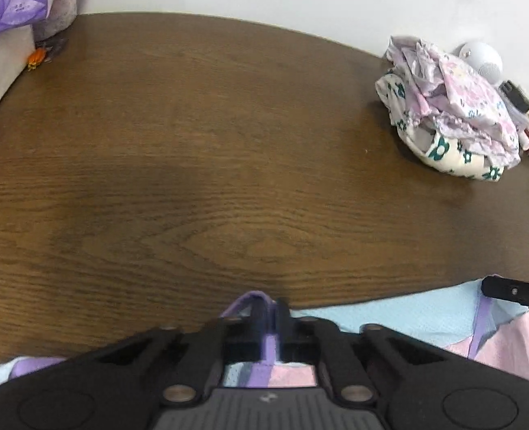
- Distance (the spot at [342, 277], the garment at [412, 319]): 6.0 cm
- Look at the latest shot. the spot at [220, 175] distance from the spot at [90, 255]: 10.4 cm
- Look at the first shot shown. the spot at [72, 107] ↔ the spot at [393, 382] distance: 28.6 cm
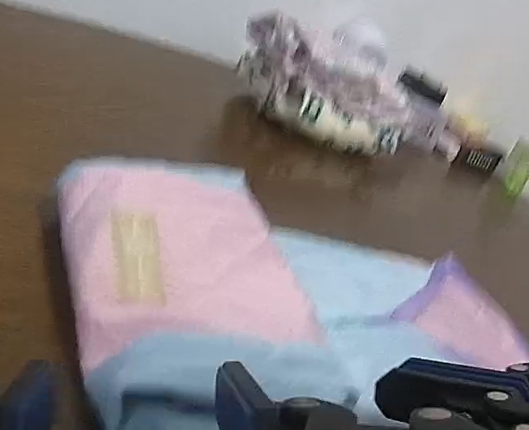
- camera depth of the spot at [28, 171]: 30.8 cm
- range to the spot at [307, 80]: 58.3 cm
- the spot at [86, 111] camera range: 41.9 cm
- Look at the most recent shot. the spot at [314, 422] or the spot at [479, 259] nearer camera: the spot at [314, 422]
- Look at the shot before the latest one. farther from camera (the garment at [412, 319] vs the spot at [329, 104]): the spot at [329, 104]
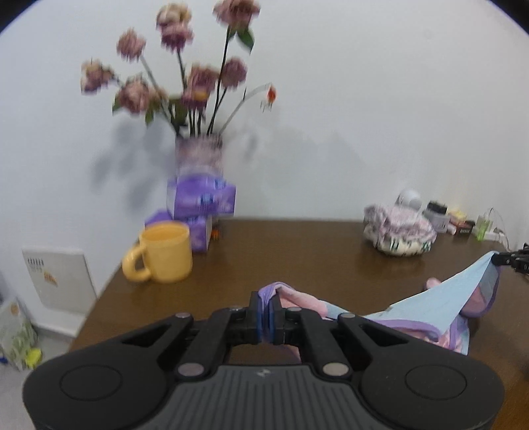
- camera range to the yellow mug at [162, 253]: 39.0 cm
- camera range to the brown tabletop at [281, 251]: 54.8 cm
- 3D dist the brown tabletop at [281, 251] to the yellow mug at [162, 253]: 26.1 cm
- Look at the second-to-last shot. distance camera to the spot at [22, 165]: 31.0 cm
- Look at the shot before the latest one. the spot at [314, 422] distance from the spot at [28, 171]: 25.7 cm
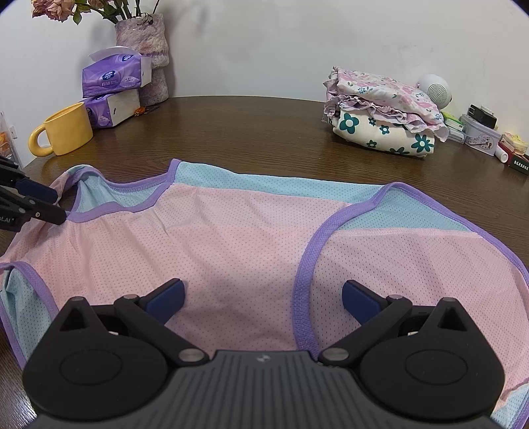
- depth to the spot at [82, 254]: 16.6 cm
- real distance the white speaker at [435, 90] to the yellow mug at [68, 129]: 71.2 cm
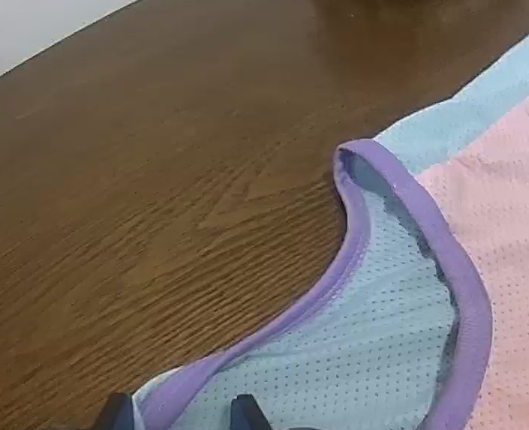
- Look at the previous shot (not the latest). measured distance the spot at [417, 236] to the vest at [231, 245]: 15.7 cm
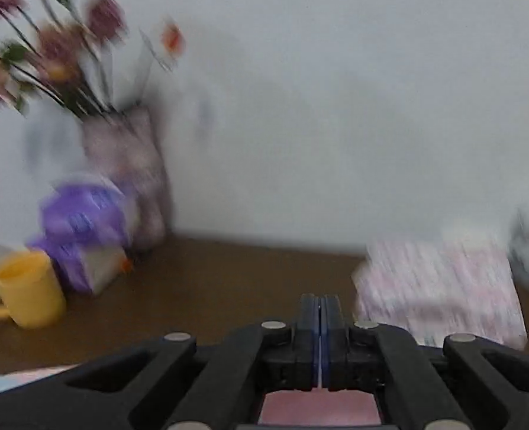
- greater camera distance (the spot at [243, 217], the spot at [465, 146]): the spot at [243, 217]
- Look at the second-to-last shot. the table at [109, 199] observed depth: 27.8 cm
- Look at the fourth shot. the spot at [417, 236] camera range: 18.5 cm
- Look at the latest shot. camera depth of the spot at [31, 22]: 72.9 cm
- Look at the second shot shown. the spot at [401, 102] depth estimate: 65.2 cm
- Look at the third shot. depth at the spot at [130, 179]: 65.9 cm
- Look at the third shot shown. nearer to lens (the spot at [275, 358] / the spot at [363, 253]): the spot at [275, 358]
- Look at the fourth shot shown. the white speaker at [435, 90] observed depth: 36.3 cm
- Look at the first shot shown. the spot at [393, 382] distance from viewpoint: 6.3 cm
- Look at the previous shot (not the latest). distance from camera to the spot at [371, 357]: 17.5 cm
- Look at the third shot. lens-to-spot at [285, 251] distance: 55.4 cm
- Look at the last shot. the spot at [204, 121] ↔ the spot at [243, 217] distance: 17.7 cm
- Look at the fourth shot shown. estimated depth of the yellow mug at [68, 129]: 31.6 cm
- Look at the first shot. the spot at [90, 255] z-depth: 15.9 cm
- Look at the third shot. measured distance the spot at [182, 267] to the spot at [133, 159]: 43.4 cm
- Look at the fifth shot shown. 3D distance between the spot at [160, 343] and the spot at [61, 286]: 6.6 cm
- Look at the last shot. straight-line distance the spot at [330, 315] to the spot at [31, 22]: 88.2 cm
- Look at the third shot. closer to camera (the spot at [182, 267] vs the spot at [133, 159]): the spot at [182, 267]
